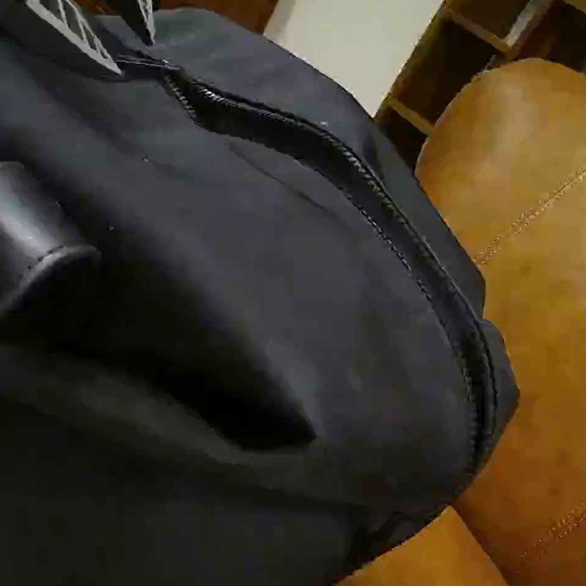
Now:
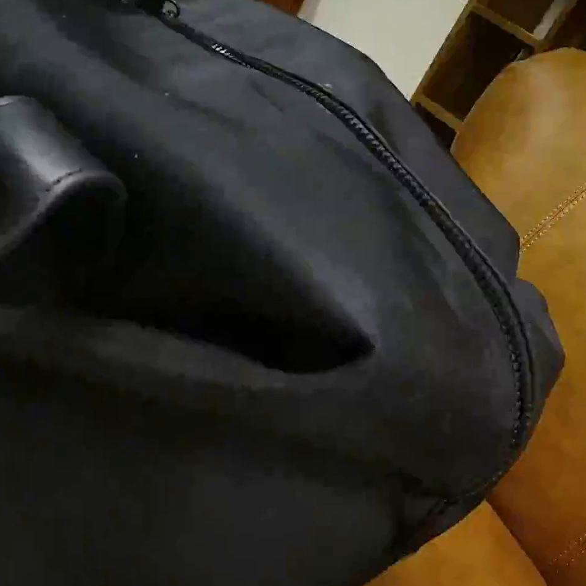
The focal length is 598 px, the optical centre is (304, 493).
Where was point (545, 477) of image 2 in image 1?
[507, 481]
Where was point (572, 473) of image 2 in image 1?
[534, 477]
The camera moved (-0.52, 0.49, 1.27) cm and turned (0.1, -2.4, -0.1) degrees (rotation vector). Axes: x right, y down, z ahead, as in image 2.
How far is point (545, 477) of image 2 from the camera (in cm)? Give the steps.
Same point in image 1: (507, 481)
Lens distortion: small
Without the rotation = (507, 481) rotated by (-0.1, 2.4, 0.1) degrees = (535, 482)
Parallax in x = 535 − 545 = -10 px
Pixels from centre = 535 − 304 = 231 px
Depth = (focal length × move right − pixels from centre × move ahead) / parallax = (598 × (-0.52) − 231 × 1.27) / (-10) = (-310.96 − 293.37) / (-10) = -604.33 / (-10) = 60.4 cm
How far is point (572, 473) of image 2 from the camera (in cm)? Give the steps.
Same point in image 1: (534, 477)
Lens distortion: small
Without the rotation = (534, 477) rotated by (-0.1, 2.4, 0.1) degrees = (563, 478)
Parallax in x = 563 − 572 = -9 px, too small to triangulate
Estimated depth ≈ 57.9 cm
